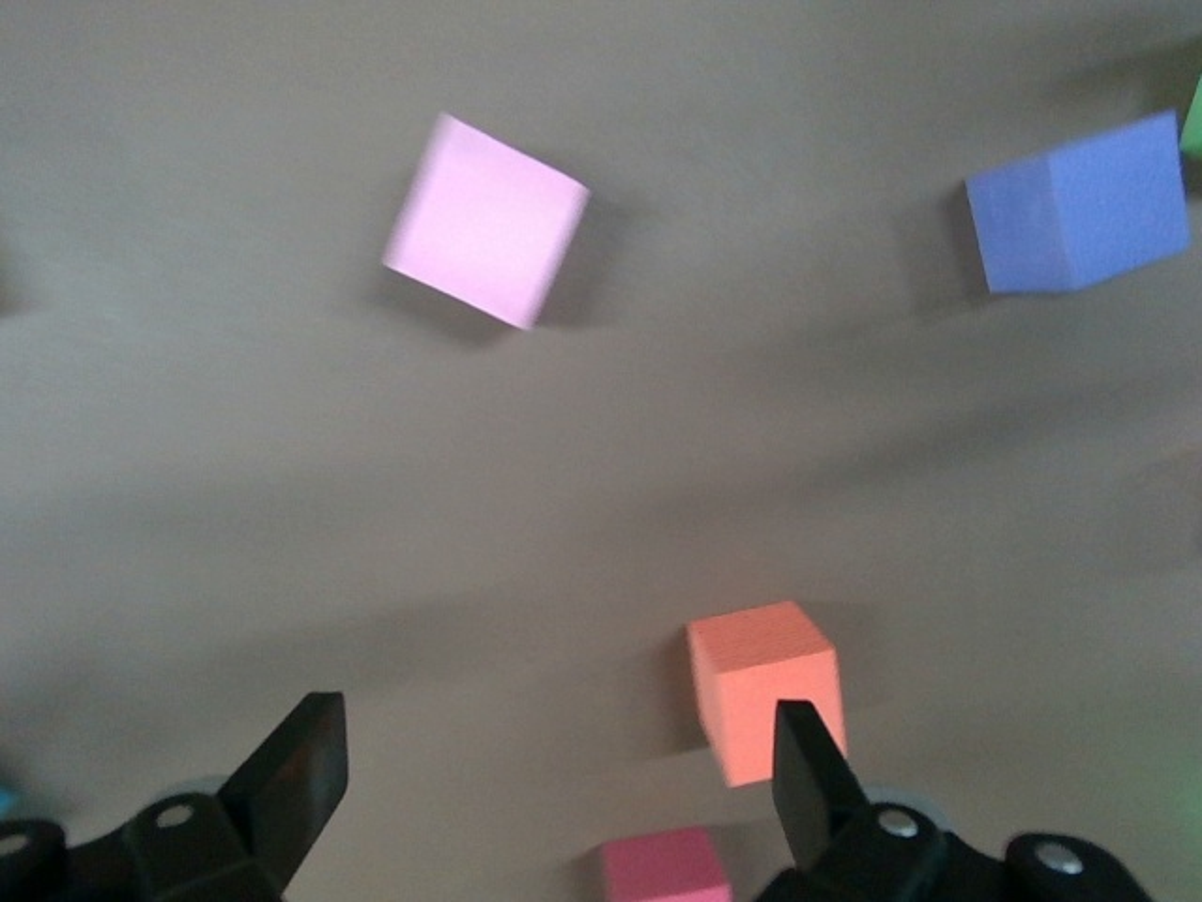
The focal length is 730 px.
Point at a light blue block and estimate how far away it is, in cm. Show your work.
Pixel: (1086, 211)
Edges: (1064, 144), (1107, 279)
Apparent size = √((1107 - 1064)² + (279 - 144)²) = 142 px
Real size ≈ 6.1 cm
Depth = focal length × real size / apparent size = 730 × 6.1 / 142 = 31.4 cm
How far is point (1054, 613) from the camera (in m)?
0.425
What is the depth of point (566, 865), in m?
0.421
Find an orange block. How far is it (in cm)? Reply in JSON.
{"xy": [761, 656], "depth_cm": 34.9}
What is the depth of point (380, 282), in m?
0.343
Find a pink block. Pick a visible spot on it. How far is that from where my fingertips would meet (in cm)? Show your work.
Where the fingertips would meet: at (561, 734), depth ≈ 16.4 cm
Pink block: at (485, 224), depth ≈ 28.7 cm
Ahead = object depth - fingertip depth = 28.7 - 16.4 = 12.3 cm
Right of the fingertips ≈ -3.8 cm
Down from the fingertips ≈ -15.5 cm
Distance = √(ahead² + right² + down²) = √(12.3² + (-3.8)² + (-15.5)²) = 20.1 cm
